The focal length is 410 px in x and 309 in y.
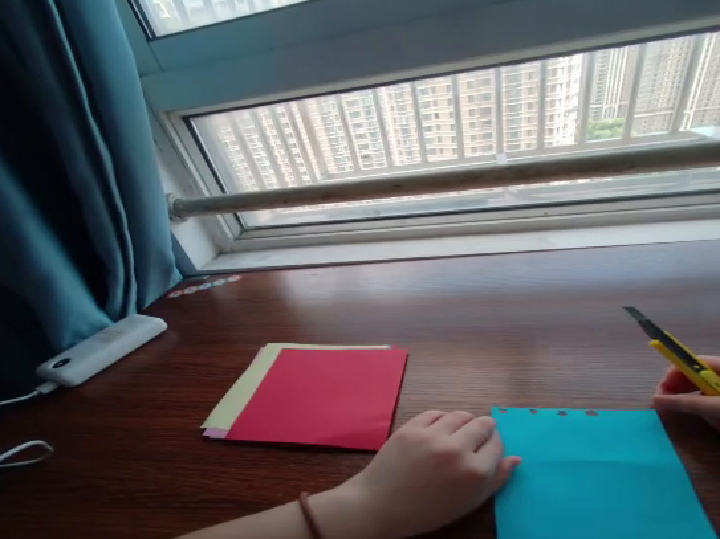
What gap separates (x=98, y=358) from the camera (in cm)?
51.6

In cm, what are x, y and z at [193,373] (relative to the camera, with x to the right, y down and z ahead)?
(-20.0, 16.5, 48.7)

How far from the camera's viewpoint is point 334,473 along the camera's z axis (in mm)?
308

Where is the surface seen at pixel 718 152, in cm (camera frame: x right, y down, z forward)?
(42.4, -18.1, 49.9)

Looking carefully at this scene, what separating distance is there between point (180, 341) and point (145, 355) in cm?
5.0

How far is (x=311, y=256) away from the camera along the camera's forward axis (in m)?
0.757

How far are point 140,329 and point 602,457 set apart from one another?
1.814 ft

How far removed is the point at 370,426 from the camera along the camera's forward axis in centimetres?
33.9

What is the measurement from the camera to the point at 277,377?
42.0 cm

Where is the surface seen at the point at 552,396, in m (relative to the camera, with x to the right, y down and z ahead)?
(0.167, 0.145, 0.341)

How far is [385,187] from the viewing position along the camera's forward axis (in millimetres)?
618

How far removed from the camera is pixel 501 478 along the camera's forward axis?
0.264m

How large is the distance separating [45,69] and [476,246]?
0.599m

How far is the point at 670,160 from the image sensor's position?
519 mm

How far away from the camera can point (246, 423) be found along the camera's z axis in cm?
36.8
